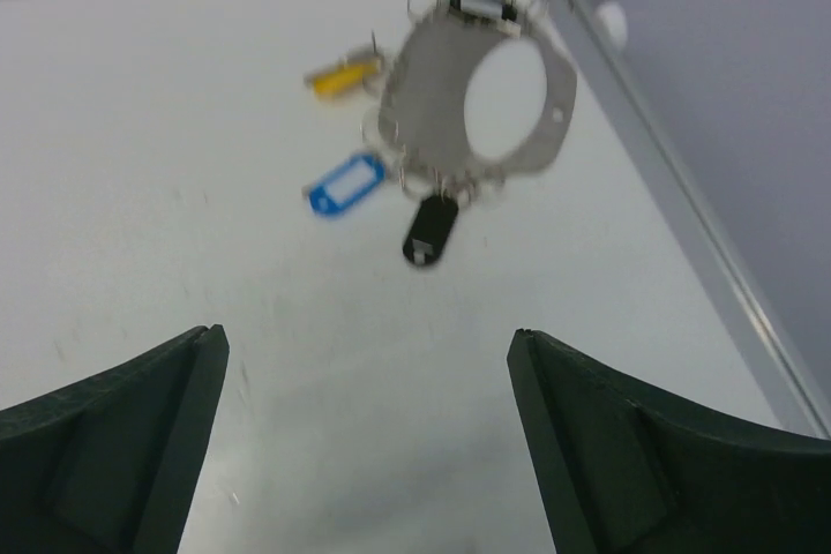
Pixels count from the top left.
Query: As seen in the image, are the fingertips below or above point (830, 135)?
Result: Below.
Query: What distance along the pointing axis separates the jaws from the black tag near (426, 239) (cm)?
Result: 11.2
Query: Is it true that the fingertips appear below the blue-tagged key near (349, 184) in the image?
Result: Yep.
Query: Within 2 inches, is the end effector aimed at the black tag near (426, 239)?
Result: Nope.
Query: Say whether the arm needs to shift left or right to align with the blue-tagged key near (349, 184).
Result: left
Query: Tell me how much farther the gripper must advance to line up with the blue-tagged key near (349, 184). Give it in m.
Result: 0.143
